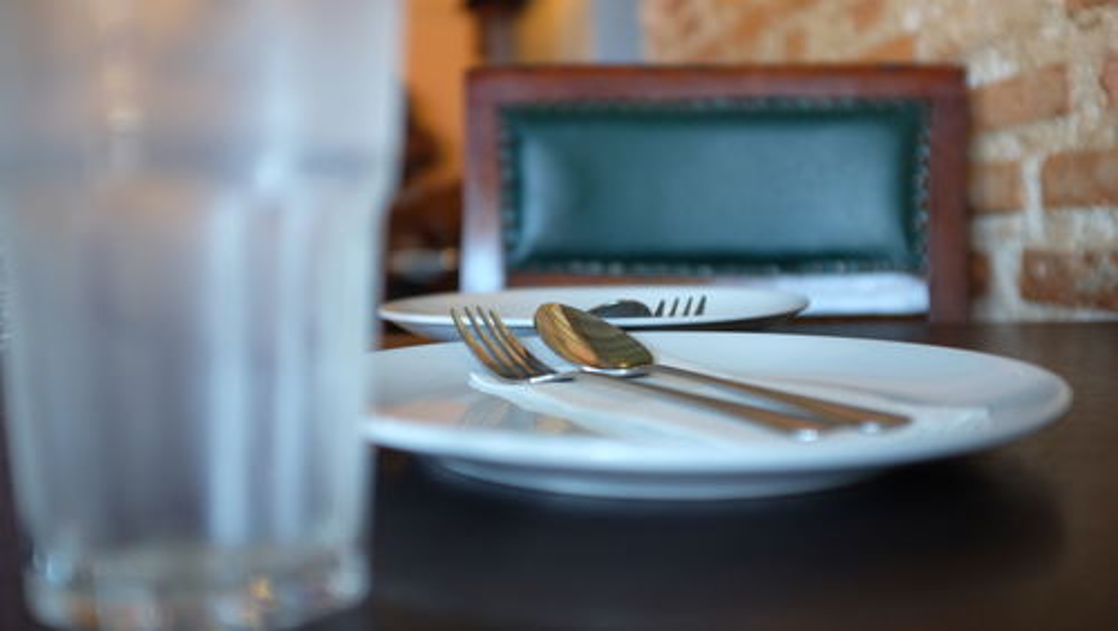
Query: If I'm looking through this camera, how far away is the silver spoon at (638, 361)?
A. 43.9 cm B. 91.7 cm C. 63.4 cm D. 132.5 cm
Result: C
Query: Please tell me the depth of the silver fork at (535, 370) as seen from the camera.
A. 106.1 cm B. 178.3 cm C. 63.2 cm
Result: C
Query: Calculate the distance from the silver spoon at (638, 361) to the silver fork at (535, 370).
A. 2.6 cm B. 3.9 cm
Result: B
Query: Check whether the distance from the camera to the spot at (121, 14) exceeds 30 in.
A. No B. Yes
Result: A
